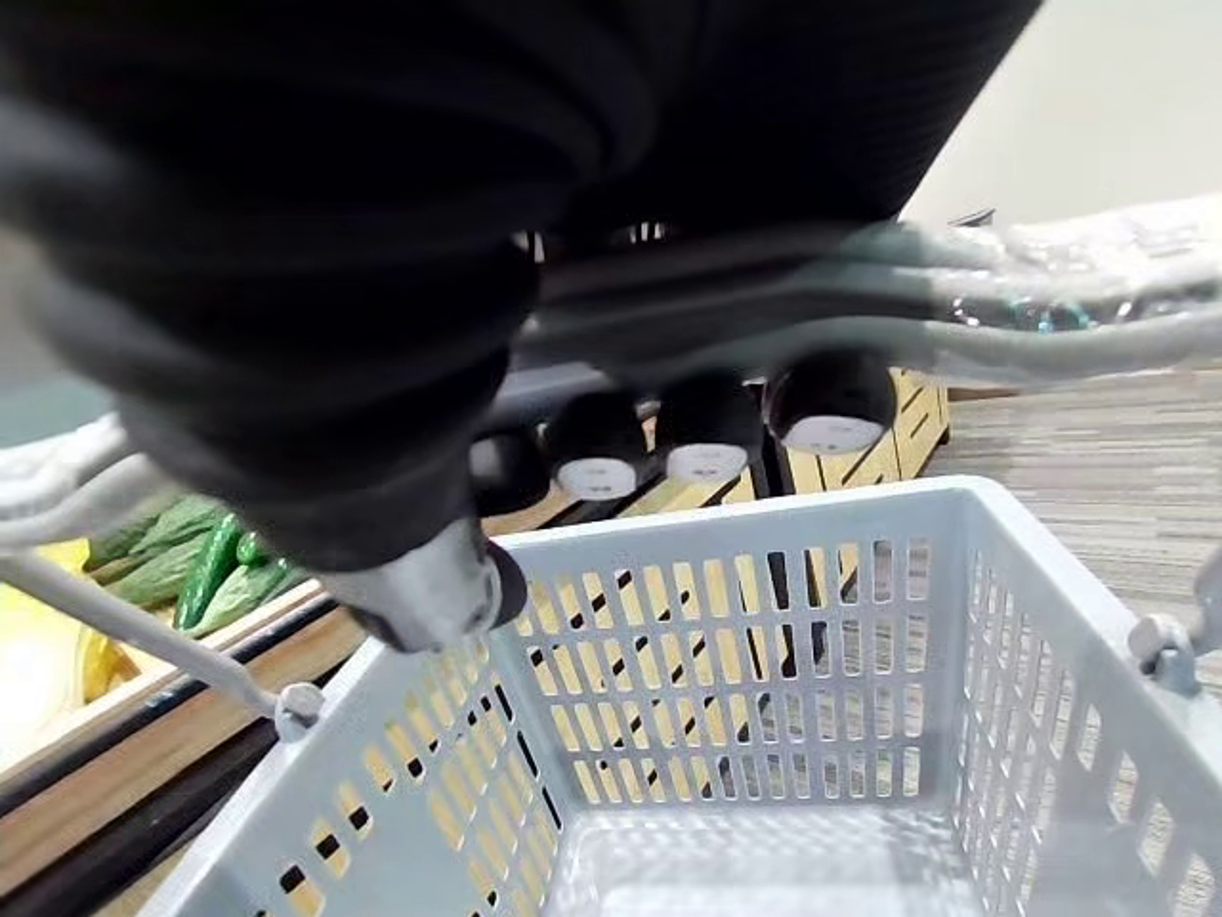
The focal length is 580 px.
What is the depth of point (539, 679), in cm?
36.1
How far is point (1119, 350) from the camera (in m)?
0.072
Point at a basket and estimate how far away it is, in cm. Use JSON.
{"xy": [863, 702], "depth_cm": 30.2}
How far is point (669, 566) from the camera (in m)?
0.300
